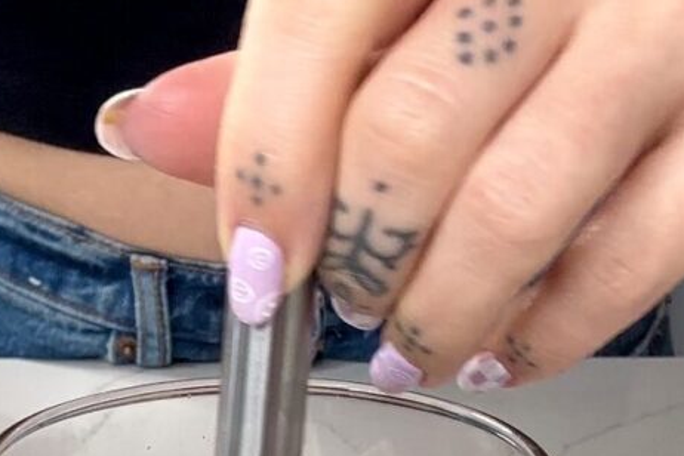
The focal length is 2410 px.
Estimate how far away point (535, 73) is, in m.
0.39
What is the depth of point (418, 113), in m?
0.38
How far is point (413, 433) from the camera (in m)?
0.46
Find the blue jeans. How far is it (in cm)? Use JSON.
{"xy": [89, 290], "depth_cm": 83.3}
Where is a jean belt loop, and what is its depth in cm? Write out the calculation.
Position in the image: (151, 310)
Edges: (147, 253), (154, 367)
Size in the image = sqrt((154 - 147)^2 + (367 - 253)^2) = 114 px
Real size ≈ 3.9 cm
Depth = focal length * real size / size in the image = 2410 * 3.9 / 114 = 82.4 cm
